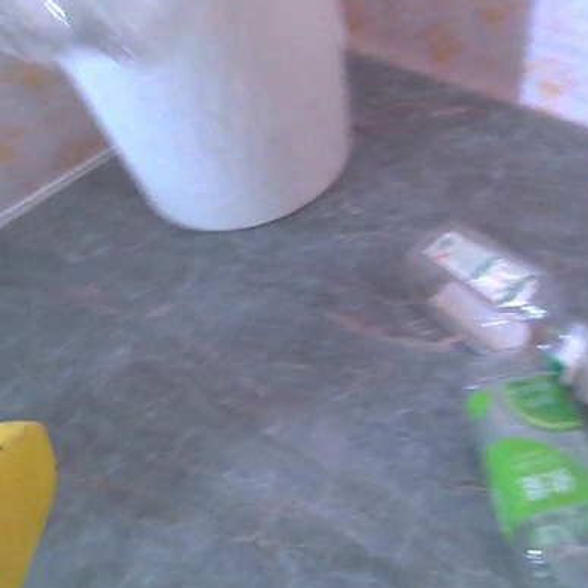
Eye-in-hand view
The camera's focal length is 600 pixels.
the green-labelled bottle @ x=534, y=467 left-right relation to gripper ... right
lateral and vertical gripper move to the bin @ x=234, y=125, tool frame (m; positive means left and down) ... (0.090, 0.064)
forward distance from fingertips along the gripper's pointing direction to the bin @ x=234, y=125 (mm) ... 397
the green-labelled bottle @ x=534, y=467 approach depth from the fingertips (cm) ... 15.2
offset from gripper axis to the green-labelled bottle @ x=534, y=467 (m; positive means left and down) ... (-0.097, 0.174)
